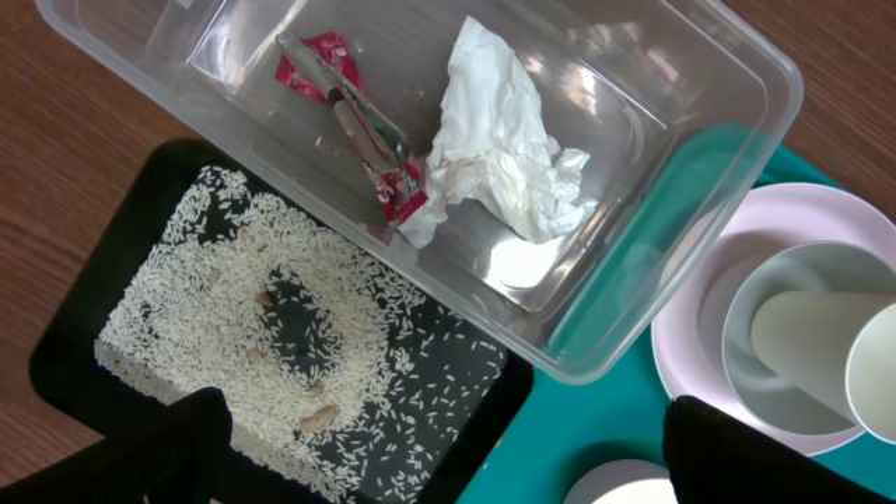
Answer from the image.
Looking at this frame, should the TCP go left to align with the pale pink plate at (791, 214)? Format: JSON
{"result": false}

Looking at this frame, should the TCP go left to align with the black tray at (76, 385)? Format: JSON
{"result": true}

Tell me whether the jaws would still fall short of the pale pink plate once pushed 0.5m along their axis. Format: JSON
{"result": false}

